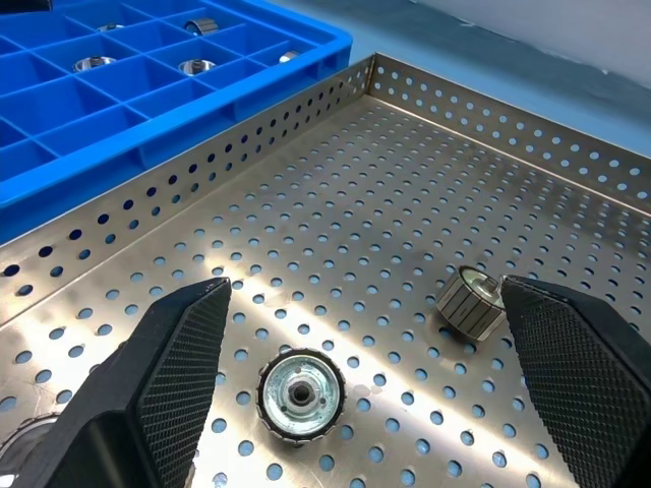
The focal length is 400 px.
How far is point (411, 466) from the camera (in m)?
0.18
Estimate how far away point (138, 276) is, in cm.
23.4
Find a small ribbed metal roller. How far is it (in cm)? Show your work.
Location: (469, 302)
Edges: (446, 284), (501, 323)
Apparent span = sqrt((501 - 446)^2 + (323 - 284)^2) = 67 px
True span: about 3.5 cm
Distance = focal length * true span / apparent span = 400 * 3.5 / 67 = 20.9 cm
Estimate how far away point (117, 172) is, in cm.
22.7
